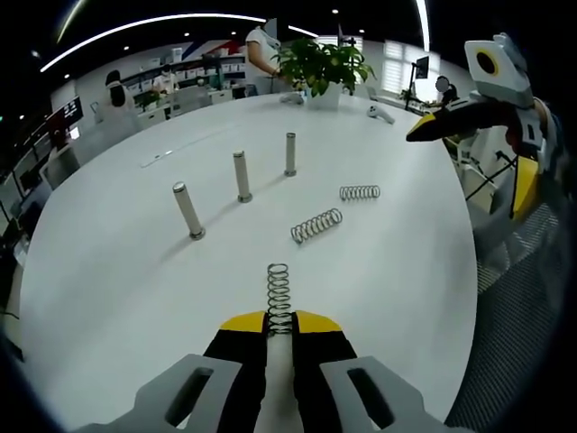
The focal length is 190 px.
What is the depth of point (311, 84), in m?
0.565
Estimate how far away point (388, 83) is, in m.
3.387
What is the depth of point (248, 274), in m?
0.146
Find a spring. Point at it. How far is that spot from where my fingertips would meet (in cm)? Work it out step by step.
Where the fingertips would meet: pixel (289, 314), depth ≈ 11.6 cm
Spring: pixel (280, 289), depth ≈ 13.8 cm
Forward = object depth − fingertip depth = 13.8 − 11.6 = 2.2 cm
Right of the fingertips ≈ -0.6 cm
Down from the fingertips ≈ -1.1 cm
Distance = √(forward² + right² + down²) = √(2.2² + (-0.6)² + (-1.1)²) = 2.5 cm
